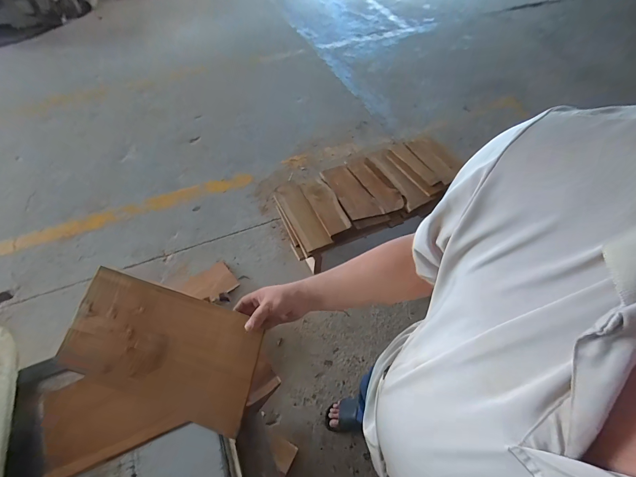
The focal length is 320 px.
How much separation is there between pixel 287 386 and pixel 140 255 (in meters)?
1.223

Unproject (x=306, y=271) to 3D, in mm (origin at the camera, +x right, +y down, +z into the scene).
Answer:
(-64, 178, 1696)

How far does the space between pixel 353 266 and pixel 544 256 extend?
1.060 ft

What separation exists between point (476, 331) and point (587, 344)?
0.086 meters

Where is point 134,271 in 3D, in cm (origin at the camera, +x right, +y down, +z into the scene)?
(-95.0, 16.9, 162.8)

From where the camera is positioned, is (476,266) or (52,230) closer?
(476,266)

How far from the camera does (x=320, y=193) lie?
1680 mm

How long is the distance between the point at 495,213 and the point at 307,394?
1301 mm

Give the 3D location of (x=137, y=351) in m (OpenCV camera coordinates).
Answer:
(-0.342, 0.214, 0.596)

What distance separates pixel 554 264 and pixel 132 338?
66.8 centimetres

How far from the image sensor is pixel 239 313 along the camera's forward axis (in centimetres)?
60.5

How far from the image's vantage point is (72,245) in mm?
1772

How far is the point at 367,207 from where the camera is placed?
1650mm

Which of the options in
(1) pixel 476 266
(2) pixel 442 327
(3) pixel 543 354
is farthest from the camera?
(2) pixel 442 327

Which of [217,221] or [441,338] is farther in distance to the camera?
[217,221]

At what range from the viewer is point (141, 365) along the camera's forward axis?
59.0 centimetres

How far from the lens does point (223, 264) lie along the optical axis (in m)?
1.690

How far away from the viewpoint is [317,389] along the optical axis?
1347mm

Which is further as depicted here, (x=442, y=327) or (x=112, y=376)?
(x=112, y=376)

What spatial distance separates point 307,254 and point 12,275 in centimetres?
168.4

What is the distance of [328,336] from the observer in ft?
4.817

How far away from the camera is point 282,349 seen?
4.674 feet

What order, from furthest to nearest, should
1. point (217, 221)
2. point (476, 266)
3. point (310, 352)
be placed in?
1. point (217, 221)
2. point (310, 352)
3. point (476, 266)
